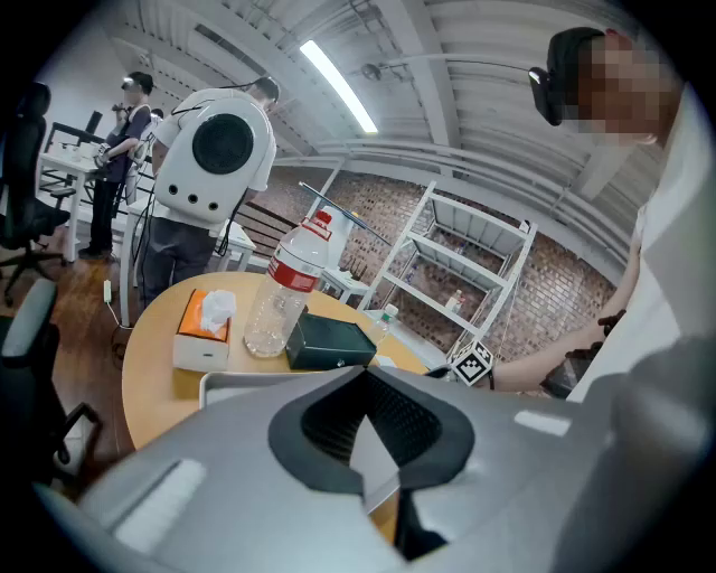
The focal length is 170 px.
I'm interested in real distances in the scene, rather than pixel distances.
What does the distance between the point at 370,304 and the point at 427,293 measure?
721 millimetres

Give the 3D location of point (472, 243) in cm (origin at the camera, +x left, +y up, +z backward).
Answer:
(-124.2, 44.6, -164.9)

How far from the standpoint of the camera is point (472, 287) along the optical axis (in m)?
1.595

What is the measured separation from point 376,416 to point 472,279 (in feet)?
6.038

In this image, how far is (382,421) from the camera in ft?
0.276

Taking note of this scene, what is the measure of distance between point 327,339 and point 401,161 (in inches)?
112.79

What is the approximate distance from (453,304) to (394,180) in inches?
82.71

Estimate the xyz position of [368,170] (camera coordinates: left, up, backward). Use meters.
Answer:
(-0.139, 1.983, -2.638)

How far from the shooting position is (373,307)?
2130 millimetres

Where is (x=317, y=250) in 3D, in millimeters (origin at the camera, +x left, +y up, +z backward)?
(80, 61, -300)

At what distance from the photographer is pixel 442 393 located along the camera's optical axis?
6.8cm

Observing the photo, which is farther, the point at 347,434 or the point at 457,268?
the point at 457,268

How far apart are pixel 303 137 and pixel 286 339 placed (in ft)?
14.658

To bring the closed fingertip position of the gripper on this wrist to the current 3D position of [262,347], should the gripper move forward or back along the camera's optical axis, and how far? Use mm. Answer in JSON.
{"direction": "forward", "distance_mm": 212}

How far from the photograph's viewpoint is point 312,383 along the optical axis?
3.18 inches

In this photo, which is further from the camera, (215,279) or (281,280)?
(215,279)

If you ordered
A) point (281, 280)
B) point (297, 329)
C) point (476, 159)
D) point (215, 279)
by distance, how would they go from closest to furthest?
point (281, 280) → point (297, 329) → point (215, 279) → point (476, 159)

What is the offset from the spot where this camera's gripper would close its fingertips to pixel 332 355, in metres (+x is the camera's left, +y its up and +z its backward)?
(0.075, -0.120, -0.276)

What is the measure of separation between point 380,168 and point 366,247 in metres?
1.472

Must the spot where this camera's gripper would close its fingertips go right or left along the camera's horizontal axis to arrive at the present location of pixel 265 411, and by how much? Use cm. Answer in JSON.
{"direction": "left", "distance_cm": 4.6}

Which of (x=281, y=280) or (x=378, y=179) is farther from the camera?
(x=378, y=179)

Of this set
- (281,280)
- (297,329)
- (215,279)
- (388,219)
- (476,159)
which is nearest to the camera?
(281,280)

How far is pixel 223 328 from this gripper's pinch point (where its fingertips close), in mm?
275

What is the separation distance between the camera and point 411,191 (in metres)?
2.199

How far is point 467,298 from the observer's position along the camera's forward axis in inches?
63.46

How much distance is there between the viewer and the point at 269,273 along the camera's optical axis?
30.1 cm

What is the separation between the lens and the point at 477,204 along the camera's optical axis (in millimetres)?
1680
